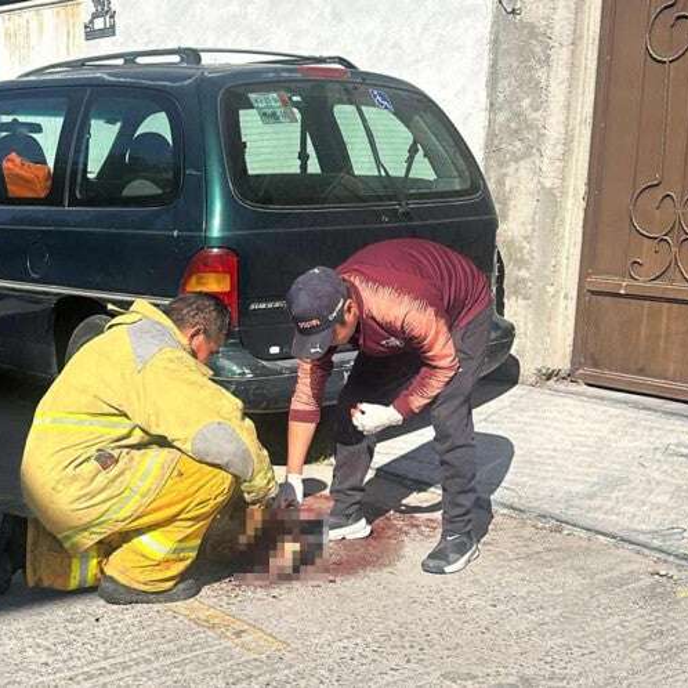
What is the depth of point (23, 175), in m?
5.895
